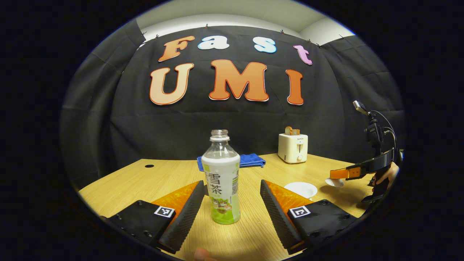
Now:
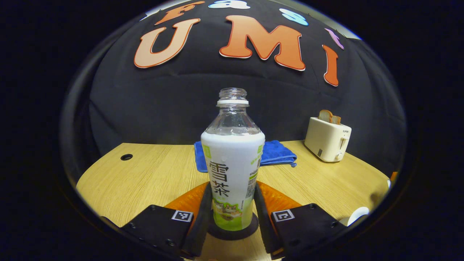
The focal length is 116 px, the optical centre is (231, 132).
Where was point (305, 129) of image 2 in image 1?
[276, 143]
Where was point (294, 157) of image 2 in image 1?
[263, 161]
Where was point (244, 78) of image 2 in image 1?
[225, 113]
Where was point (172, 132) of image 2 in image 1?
[181, 150]
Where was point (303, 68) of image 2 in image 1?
[267, 98]
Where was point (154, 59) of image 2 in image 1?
[166, 99]
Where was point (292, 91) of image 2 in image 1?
[260, 117]
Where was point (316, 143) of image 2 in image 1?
[282, 151]
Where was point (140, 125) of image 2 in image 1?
[158, 145]
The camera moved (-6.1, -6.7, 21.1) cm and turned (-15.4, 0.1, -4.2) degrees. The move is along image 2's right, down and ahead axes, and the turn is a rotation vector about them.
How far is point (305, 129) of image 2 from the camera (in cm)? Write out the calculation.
Same point in image 1: (276, 143)
Lens distortion: too large to triangulate
Depth ≈ 50.6 cm
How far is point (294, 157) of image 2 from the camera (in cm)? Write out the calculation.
Same point in image 1: (263, 161)
Lens distortion: too large to triangulate
Depth ≈ 33.8 cm
